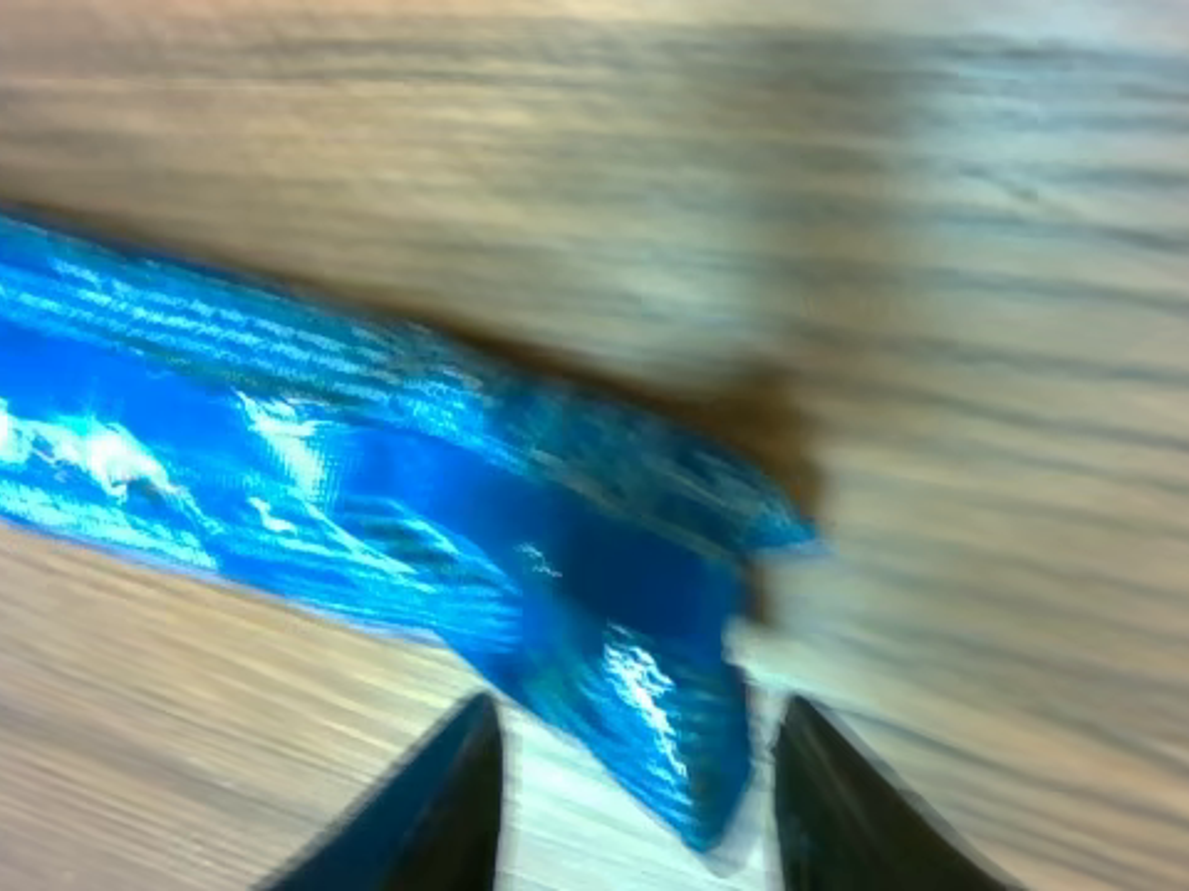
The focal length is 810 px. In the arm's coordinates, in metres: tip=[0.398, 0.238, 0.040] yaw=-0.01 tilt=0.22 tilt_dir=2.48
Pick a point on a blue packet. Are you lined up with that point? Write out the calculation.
Blue packet: at (271, 444)
Where the gripper would land: (645, 694)
Gap right in the picture: about -0.055 m
Gap up in the picture: about 0.027 m
Picture right, in the arm's axes = (cos(yaw), sin(yaw)) = (cos(-0.01), sin(-0.01)) = (1.000, -0.010)
Picture up, in the arm's axes = (-sin(yaw), cos(yaw)) = (0.010, 1.000)
Move = gap right * picture right + gap up * picture up = -0.055 * (1.000, -0.010) + 0.027 * (0.010, 1.000) = (-0.055, 0.028) m
New position = tip + move = (0.398, 0.238) + (-0.055, 0.028) = (0.343, 0.266) m
Distance to move = sqrt((-0.055)^2 + 0.028^2) = 0.062 m
Lined up (within 0.02 m)? 0.062 >= 0.02, so no
